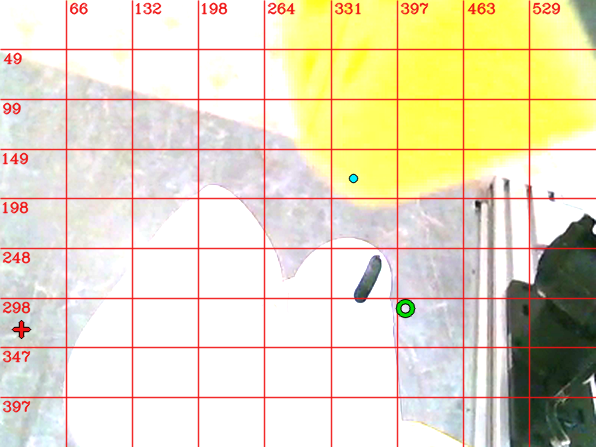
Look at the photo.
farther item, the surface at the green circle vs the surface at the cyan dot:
the surface at the green circle
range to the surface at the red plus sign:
18 in
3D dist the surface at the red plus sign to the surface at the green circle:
13 in
